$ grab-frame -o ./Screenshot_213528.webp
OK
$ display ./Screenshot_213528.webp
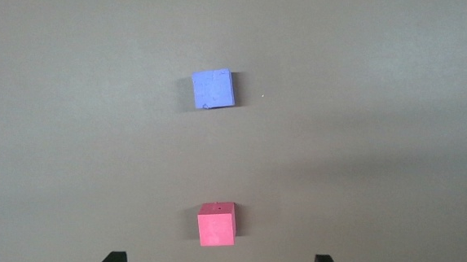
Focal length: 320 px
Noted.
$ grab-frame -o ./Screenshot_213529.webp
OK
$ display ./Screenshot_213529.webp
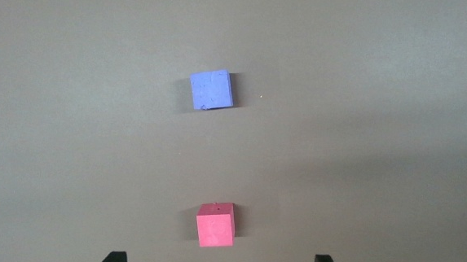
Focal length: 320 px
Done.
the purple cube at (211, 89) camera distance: 514 millimeters
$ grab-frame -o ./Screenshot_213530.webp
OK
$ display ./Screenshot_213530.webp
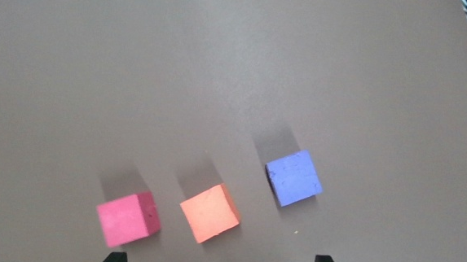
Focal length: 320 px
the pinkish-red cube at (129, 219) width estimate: 79 millimeters
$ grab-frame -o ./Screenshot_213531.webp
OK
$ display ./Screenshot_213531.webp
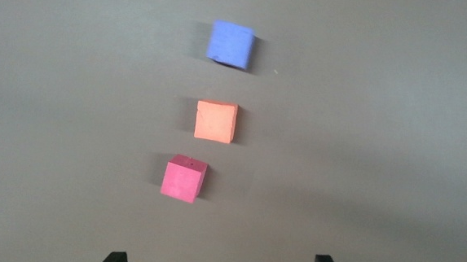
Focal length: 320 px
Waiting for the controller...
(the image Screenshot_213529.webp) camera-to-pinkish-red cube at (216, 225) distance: 552 millimeters
